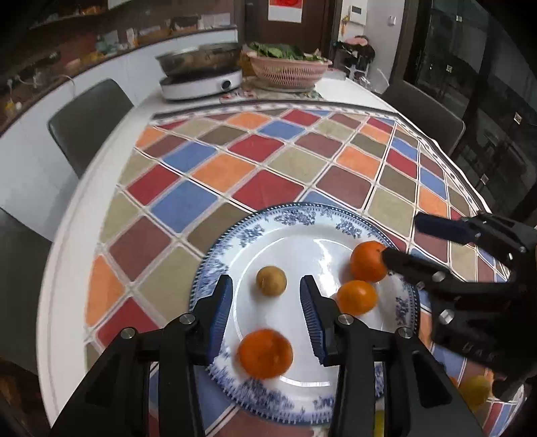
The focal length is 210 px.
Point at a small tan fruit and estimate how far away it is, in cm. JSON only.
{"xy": [271, 280], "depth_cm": 16.4}
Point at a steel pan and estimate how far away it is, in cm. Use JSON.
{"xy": [199, 60], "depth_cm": 36.5}
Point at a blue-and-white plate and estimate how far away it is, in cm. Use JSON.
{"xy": [302, 219], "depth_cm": 21.7}
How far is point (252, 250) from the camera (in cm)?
19.7
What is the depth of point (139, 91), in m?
1.140
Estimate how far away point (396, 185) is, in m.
0.276
